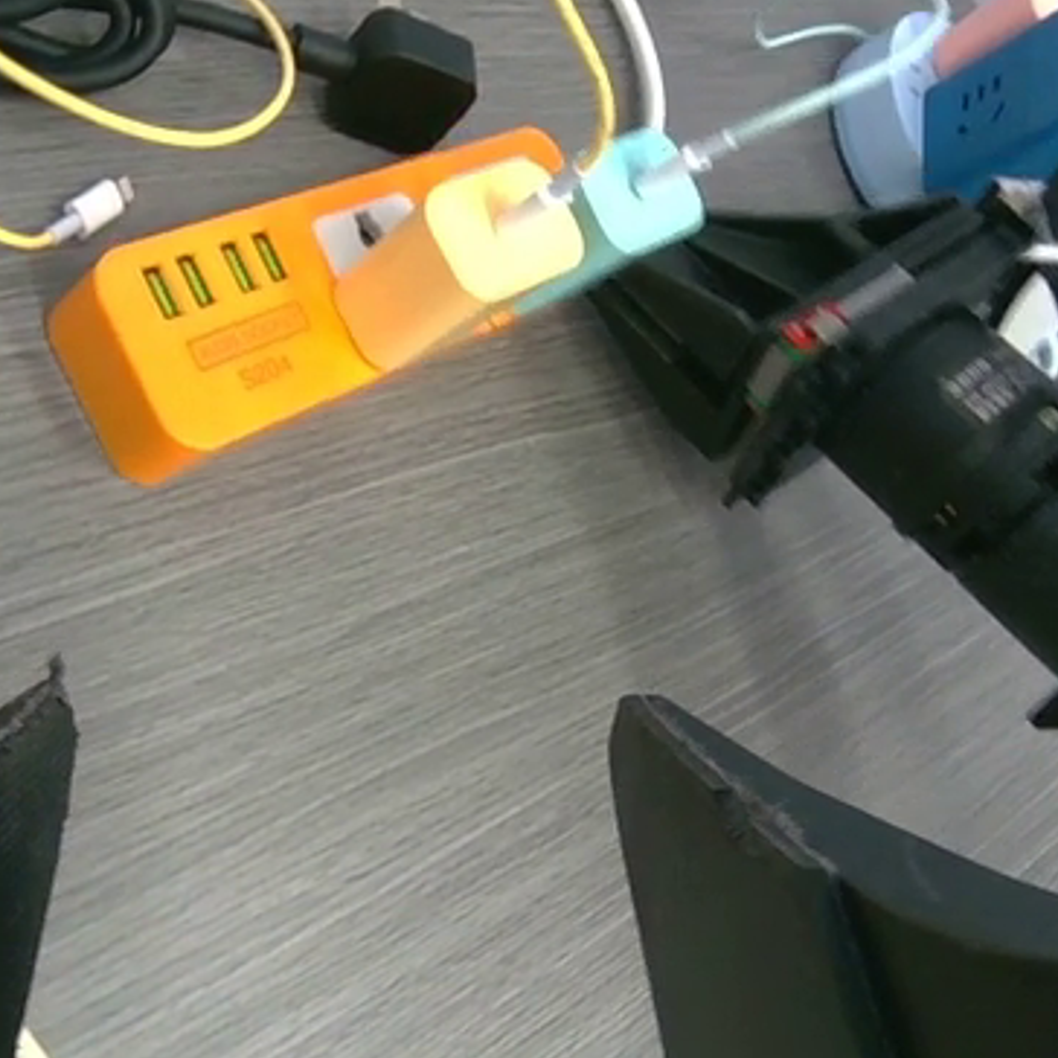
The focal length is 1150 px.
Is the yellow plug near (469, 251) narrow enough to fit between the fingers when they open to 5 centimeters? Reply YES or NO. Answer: YES
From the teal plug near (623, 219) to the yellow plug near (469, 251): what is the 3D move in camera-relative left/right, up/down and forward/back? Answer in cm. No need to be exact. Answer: 4 left, then 2 down, then 3 back
